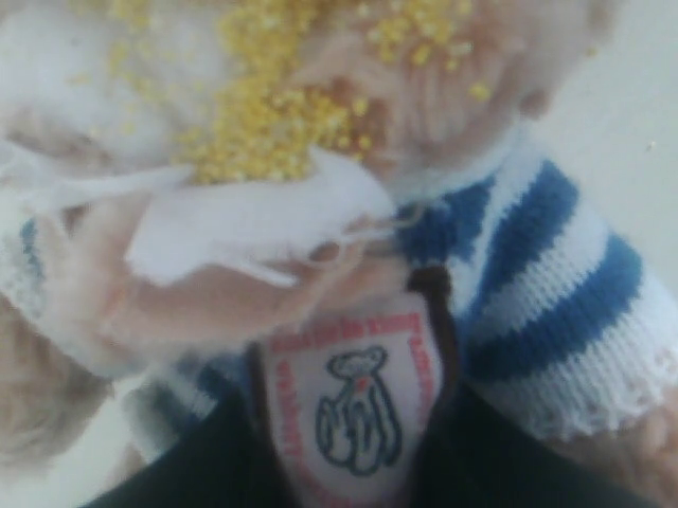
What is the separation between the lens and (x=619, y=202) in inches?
8.45

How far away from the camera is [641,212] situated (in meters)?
0.215

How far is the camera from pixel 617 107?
199mm

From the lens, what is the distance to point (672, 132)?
0.202 metres

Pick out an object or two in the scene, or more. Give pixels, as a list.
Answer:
- teddy bear [535,286]

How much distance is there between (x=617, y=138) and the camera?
0.204 metres

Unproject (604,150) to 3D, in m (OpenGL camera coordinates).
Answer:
(0.105, 0.031, -0.206)

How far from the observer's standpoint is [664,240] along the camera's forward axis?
220mm

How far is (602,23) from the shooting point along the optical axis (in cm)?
18.8

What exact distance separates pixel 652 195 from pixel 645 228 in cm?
1.4

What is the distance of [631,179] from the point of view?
0.210m

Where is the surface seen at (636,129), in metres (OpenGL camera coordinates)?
(0.115, 0.039, -0.202)
